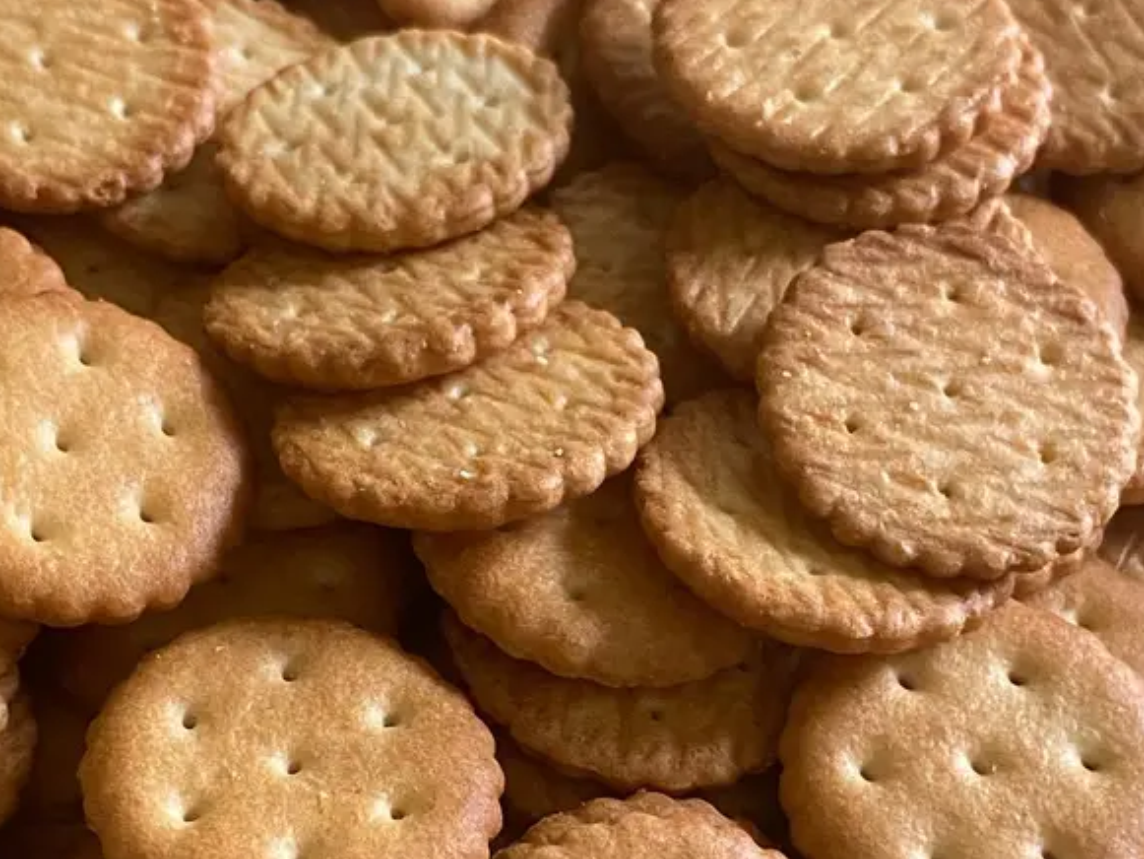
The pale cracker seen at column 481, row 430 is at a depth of 30.4 centimeters.
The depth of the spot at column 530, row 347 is 31.5 centimeters.
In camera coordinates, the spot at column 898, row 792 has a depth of 30.5 centimeters.
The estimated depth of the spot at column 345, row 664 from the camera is 30.5 centimeters.
